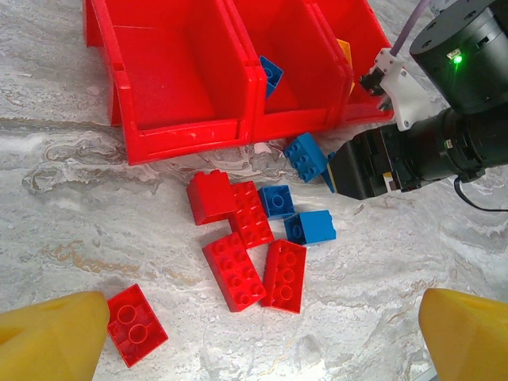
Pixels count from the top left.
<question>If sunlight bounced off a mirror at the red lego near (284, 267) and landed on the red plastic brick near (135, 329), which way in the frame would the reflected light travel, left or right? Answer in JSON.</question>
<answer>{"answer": "left"}</answer>
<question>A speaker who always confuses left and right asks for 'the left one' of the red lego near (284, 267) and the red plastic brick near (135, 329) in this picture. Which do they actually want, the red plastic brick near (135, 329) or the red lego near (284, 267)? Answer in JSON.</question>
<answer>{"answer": "the red lego"}</answer>
